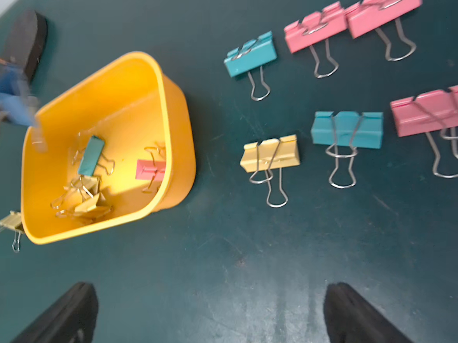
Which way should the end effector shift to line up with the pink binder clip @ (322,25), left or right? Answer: Hmm, right.
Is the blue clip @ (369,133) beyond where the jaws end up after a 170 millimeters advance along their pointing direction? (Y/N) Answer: N
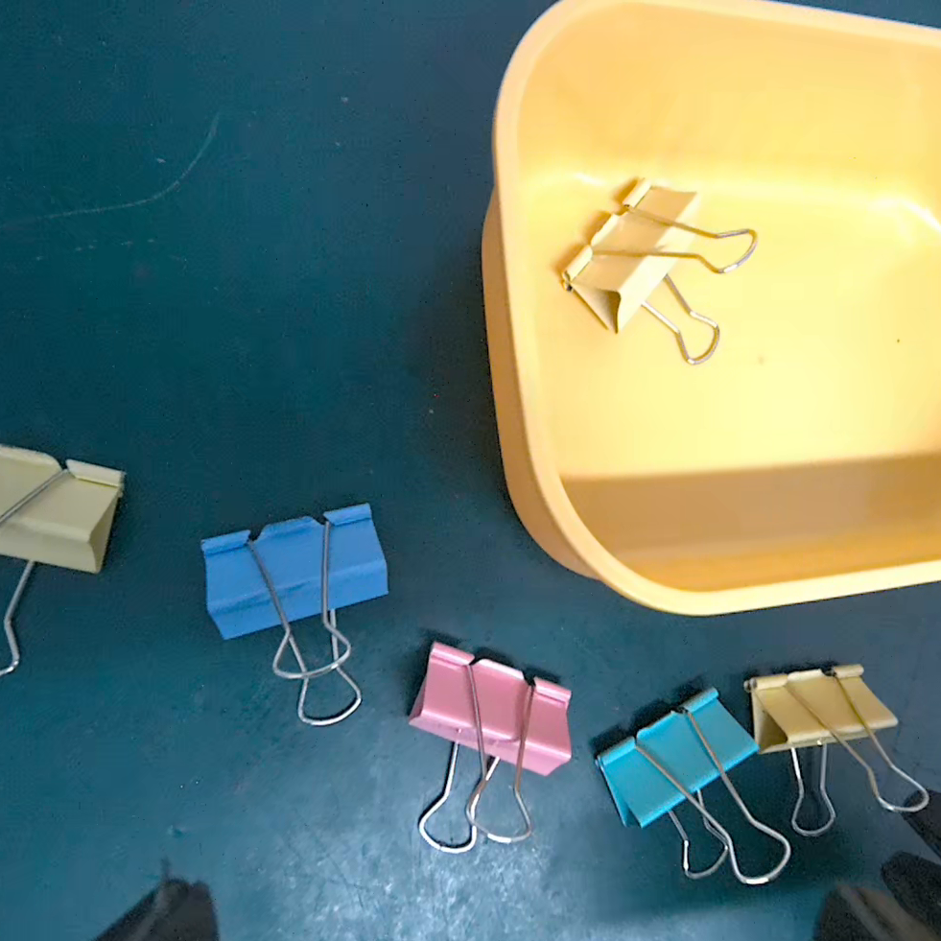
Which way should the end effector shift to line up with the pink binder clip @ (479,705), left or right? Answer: Hmm, left.
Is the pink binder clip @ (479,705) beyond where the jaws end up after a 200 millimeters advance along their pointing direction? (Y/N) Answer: N
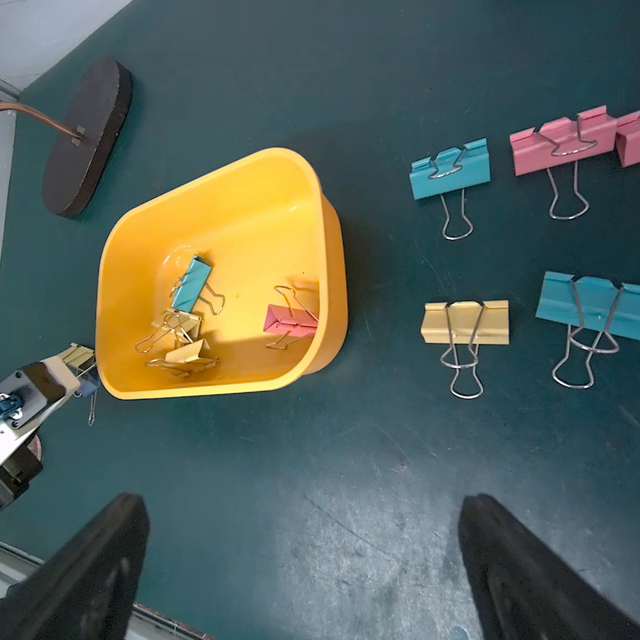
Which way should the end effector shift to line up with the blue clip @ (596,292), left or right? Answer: Hmm, right.
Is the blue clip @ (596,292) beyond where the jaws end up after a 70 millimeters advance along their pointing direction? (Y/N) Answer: Y
